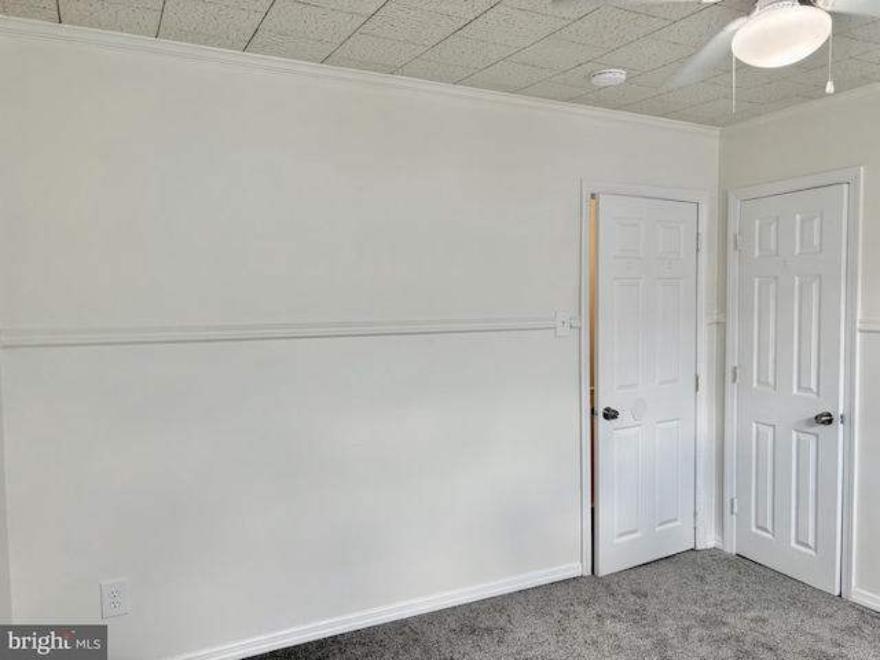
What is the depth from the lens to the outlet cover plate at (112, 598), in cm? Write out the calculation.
Opposite edges: (114, 578), (114, 617)
Physical size across the line of sight ~ 14.4 cm
Apparent size = 617 - 578 = 39 px
Focal length ~ 630 px
Distance = focal length * physical size / apparent size = 630 * 14.4 / 39 = 232.6 cm
